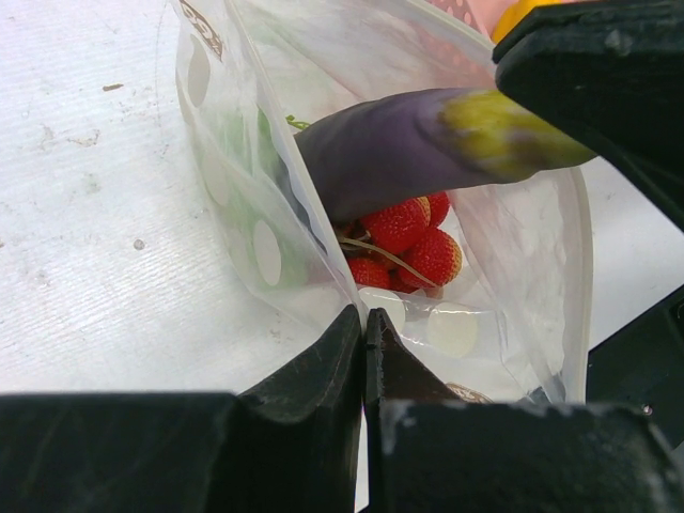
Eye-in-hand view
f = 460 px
(1) Could you estimate how far the purple eggplant located at 387,149 is from the camera (centimetres)?
Solution: Approximately 14.2 centimetres
(2) Can you tell how much farther the camera is from the point at 103,327 than from the point at 359,312 (centimetres)?
Solution: Approximately 17.3 centimetres
(3) Q: distance between the purple eggplant located at 387,149 and the point at 114,162 (centimetres)?
Solution: Approximately 24.7 centimetres
(4) Is the point at 613,233 more than 100 centimetres from where the picture was taken? Reply YES or NO.
Solution: NO
